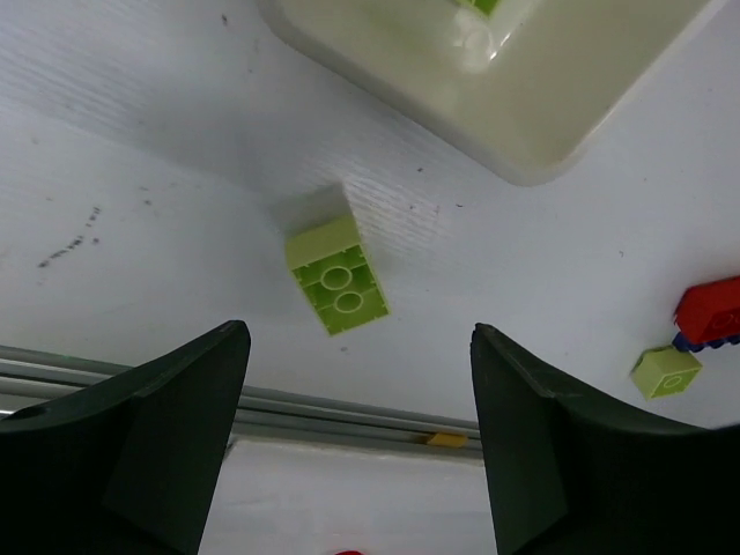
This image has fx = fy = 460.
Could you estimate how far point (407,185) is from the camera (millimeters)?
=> 192 millimetres.
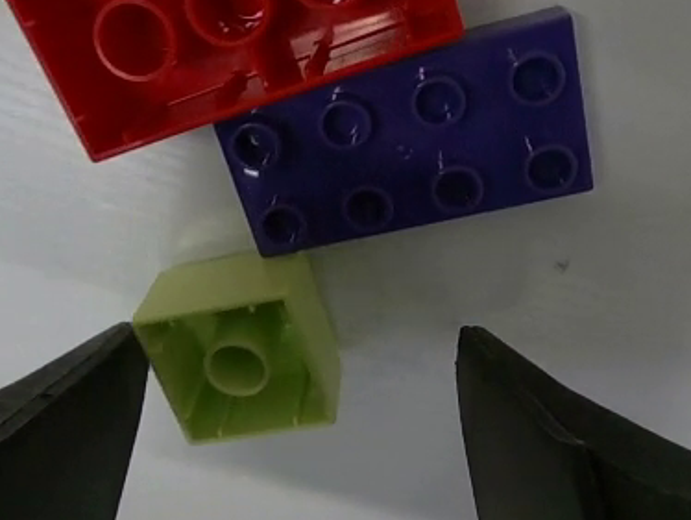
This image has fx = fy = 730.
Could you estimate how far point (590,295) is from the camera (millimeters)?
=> 150 millimetres.
